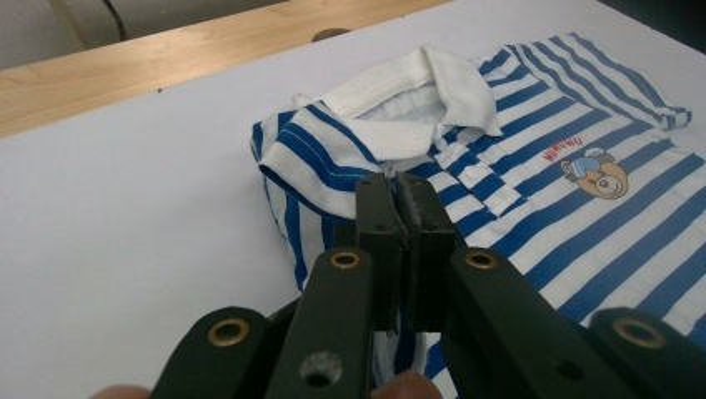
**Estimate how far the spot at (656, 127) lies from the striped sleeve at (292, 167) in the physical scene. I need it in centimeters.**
25.8 cm or so.

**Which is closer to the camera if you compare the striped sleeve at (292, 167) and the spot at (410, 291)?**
The spot at (410, 291).

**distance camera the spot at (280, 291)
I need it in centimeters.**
15.3 cm.

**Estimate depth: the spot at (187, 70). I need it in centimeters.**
27.0 cm.

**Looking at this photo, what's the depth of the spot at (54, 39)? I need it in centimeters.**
Estimated at 140.3 cm.

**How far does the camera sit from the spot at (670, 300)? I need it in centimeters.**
16.3 cm or so.

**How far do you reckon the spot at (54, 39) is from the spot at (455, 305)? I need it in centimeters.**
I'd say 189.8 cm.

